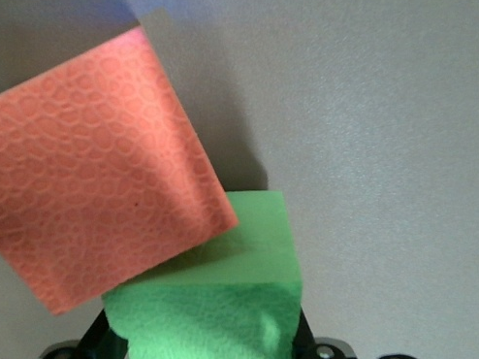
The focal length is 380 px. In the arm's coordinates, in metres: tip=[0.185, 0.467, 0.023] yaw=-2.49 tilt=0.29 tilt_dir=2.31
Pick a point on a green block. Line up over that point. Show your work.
Green block: pixel (207, 321)
Going straight down, the gripper lands at: (203, 311)
Error right in the picture ≈ 0.003 m
Error up in the picture ≈ 0.032 m (measured in the arm's xy plane; from this camera angle, the point appears below the landing spot)
Picture right, in the arm's axes = (cos(yaw), sin(yaw)) = (cos(-2.49), sin(-2.49)) = (-0.795, -0.606)
Picture up, in the arm's axes = (-sin(yaw), cos(yaw)) = (0.606, -0.795)
Move = error right × picture right + error up × picture up = 0.003 × (-0.795, -0.606) + 0.032 × (0.606, -0.795) = (0.017, -0.027) m
Goal = tip + move = (0.185, 0.467) + (0.017, -0.027) = (0.202, 0.440) m
Length of the move = √(0.017² + (-0.027)²) = 0.032 m
Lined up already (within 0.02 m)? 0.032 ≥ 0.02, so no
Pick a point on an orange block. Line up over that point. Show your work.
Orange block: pixel (80, 169)
Going straight down, the gripper lands at: (203, 311)
Error right in the picture ≈ -0.028 m
Error up in the picture ≈ 0.084 m
Picture right, in the arm's axes = (cos(yaw), sin(yaw)) = (cos(-2.49), sin(-2.49)) = (-0.795, -0.606)
Picture up, in the arm's axes = (-sin(yaw), cos(yaw)) = (0.606, -0.795)
Move = error right × picture right + error up × picture up = -0.028 × (-0.795, -0.606) + 0.084 × (0.606, -0.795) = (0.073, -0.050) m
Goal = tip + move = (0.185, 0.467) + (0.073, -0.050) = (0.258, 0.417) m
Length of the move = √(0.073² + (-0.050)²) = 0.088 m
Lined up already (within 0.02 m)? 0.088 ≥ 0.02, so no
